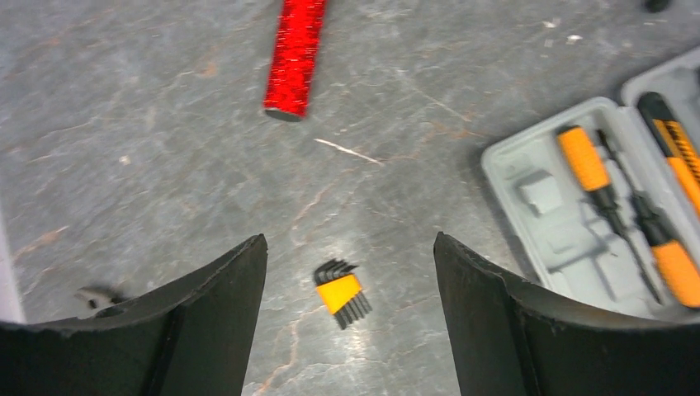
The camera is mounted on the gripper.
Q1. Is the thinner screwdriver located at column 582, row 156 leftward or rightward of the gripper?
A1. Right.

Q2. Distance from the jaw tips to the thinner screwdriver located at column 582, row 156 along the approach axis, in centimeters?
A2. 13.4 centimetres.

